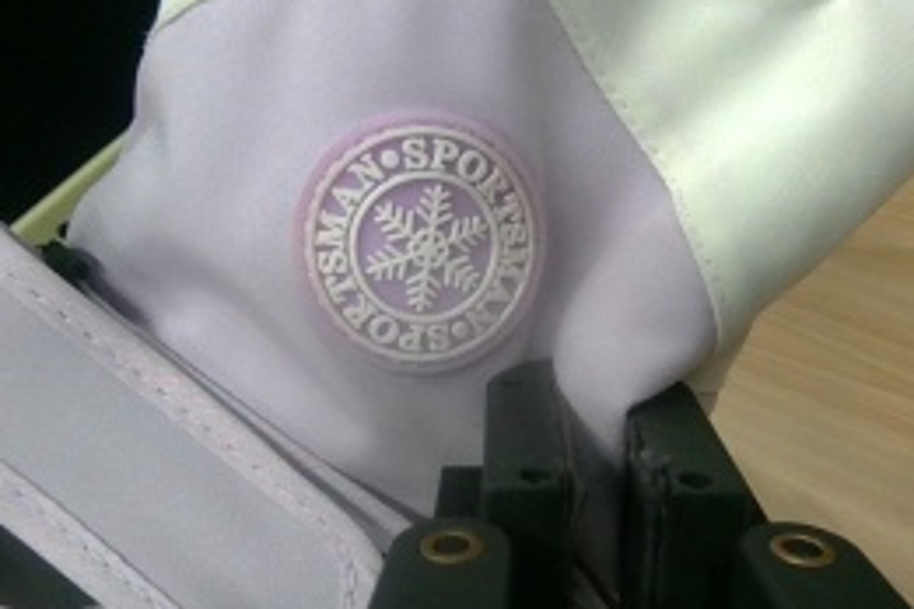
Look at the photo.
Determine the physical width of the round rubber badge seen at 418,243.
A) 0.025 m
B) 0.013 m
A)
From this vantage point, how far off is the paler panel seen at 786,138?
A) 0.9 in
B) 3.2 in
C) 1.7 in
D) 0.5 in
B)
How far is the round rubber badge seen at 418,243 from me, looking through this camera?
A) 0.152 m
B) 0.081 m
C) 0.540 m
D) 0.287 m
B)
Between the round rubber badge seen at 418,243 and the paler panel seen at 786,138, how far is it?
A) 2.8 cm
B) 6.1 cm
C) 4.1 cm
C)
